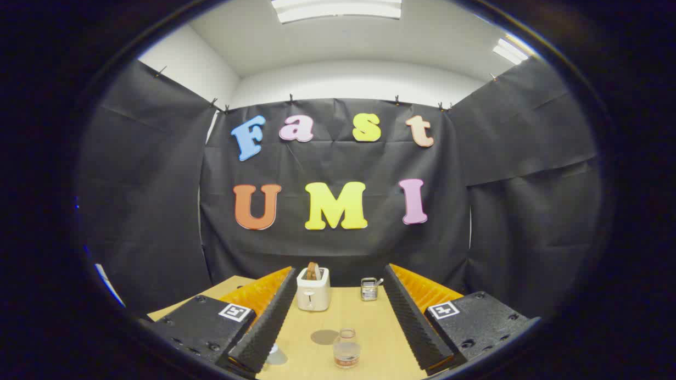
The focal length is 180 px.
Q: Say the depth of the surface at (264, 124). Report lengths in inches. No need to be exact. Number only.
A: 45
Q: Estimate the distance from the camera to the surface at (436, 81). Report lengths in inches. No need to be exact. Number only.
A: 52
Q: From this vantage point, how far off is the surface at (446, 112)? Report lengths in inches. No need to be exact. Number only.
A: 46
